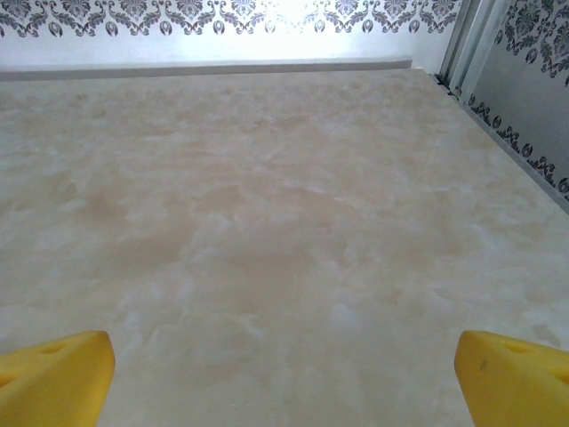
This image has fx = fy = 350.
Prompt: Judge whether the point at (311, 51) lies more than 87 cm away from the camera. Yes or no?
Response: No

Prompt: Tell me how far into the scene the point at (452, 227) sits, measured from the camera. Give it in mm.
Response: Roughly 244 mm

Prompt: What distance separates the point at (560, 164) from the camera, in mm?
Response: Roughly 338 mm

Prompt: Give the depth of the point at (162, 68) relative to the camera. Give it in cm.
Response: Roughly 42.0 cm

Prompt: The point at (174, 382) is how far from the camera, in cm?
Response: Roughly 16.5 cm

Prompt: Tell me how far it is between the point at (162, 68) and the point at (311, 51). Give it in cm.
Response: Roughly 18.4 cm

